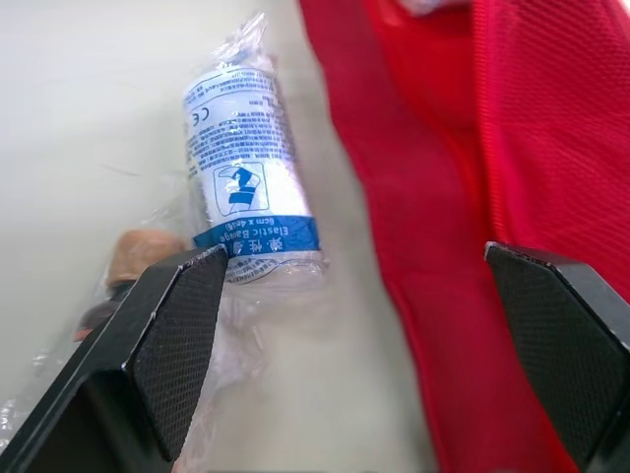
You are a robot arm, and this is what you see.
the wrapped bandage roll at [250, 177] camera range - 114 millimetres
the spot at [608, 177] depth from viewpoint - 122 millimetres
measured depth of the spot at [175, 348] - 67 millimetres
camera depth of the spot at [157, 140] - 131 millimetres
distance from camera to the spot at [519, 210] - 120 millimetres
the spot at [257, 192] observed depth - 113 millimetres
